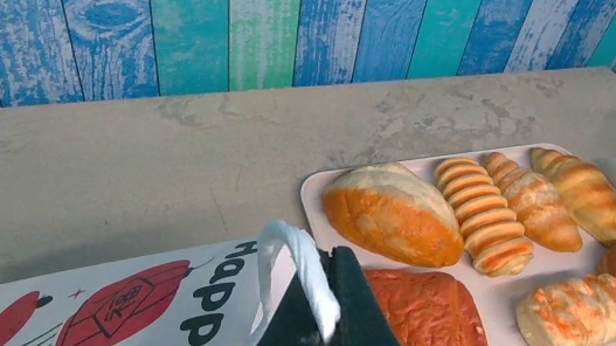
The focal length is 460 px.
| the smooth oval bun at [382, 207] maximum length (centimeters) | 14 |
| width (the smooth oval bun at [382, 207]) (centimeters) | 9 |
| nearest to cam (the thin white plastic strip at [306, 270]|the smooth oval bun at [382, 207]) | thin white plastic strip |
